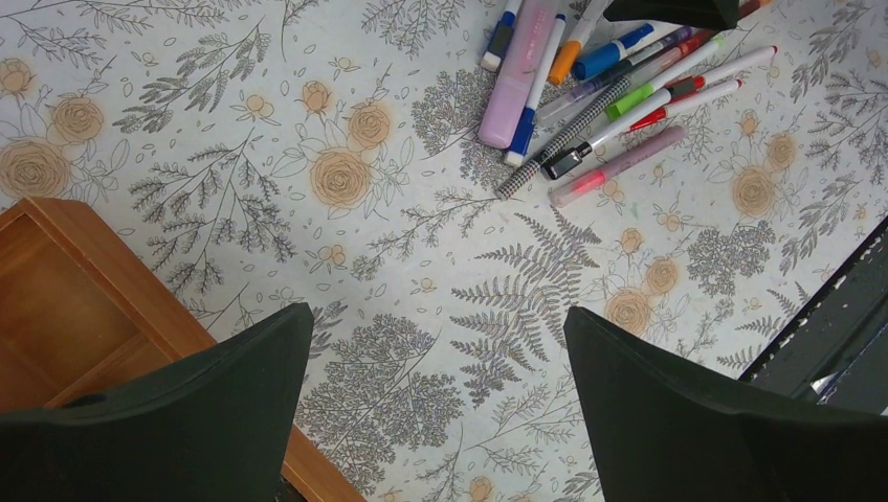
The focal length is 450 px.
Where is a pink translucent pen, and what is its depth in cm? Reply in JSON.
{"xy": [569, 192], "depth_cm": 32.5}
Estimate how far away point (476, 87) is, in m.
0.317
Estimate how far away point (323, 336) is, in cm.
30.7
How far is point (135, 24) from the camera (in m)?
0.275
